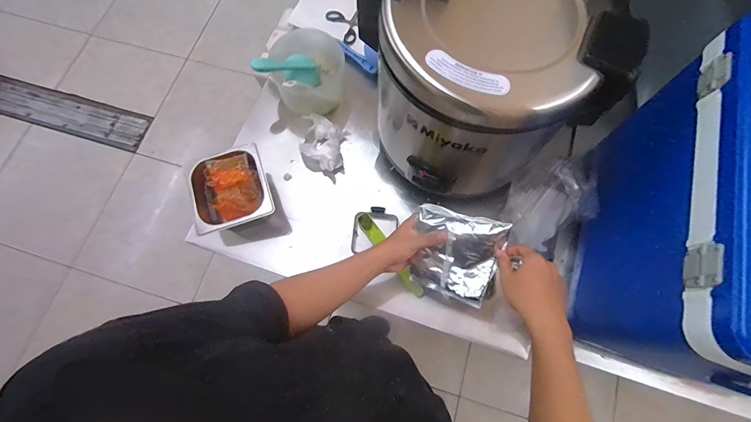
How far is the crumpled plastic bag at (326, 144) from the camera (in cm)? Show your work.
Opposite edges: (323, 116), (324, 173)
Real size ≈ 13.6 cm
Size in pixels = √((324 − 323)² + (173 − 116)²) = 57 px
Focal length ≈ 340 px
Distance from the camera = focal length × real size ÷ size in pixels = 340 × 13.6 ÷ 57 = 81.1 cm
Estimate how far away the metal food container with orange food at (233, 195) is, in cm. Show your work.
Opposite edges: (193, 225), (275, 196)
Real size ≈ 19.2 cm
Size in pixels = √((275 − 193)² + (225 − 196)²) = 87 px
Distance from the camera = focal length × real size ÷ size in pixels = 340 × 19.2 ÷ 87 = 75.0 cm
